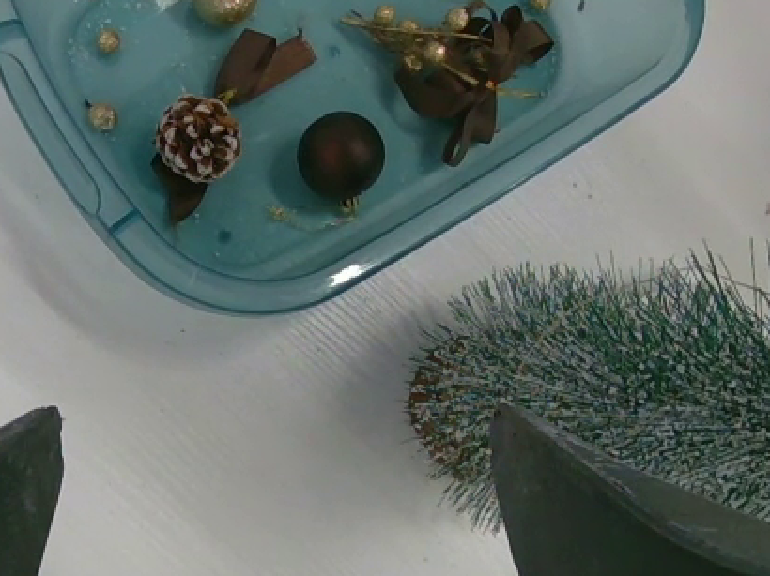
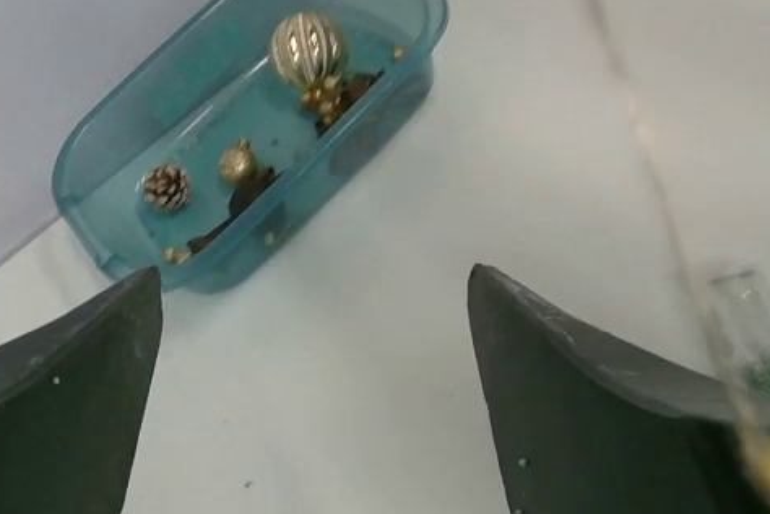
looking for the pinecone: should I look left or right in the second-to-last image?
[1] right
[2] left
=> 2
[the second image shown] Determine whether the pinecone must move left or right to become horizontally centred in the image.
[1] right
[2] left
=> 1
